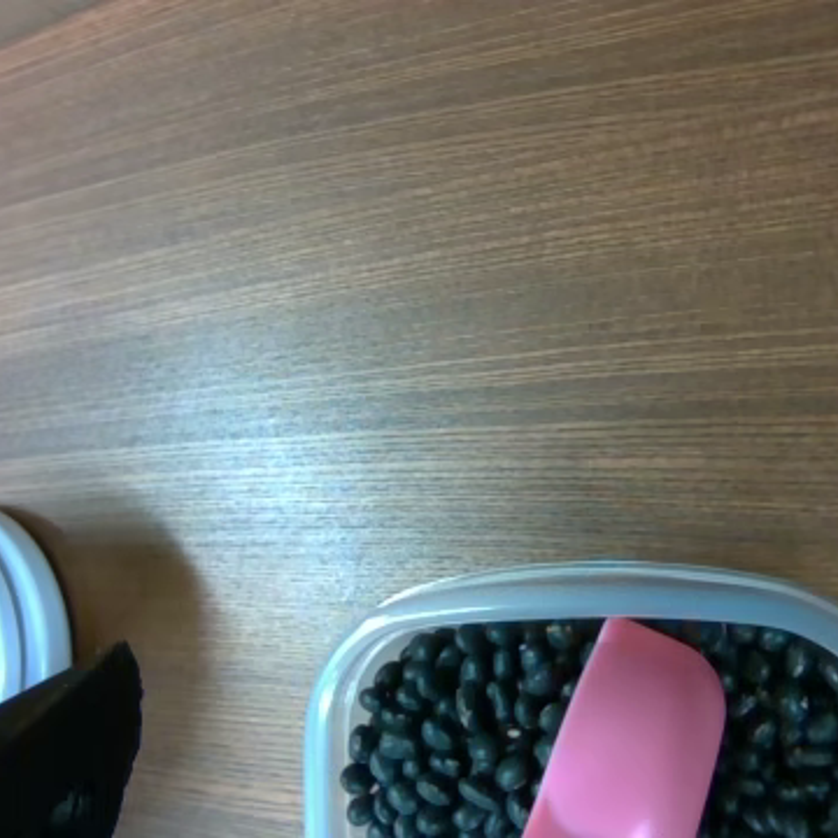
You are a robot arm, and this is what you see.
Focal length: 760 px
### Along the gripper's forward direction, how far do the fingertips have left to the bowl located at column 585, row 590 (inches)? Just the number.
3.2

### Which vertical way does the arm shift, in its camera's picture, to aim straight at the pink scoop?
down

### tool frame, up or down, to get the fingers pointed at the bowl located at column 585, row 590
down

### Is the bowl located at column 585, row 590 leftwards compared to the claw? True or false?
false

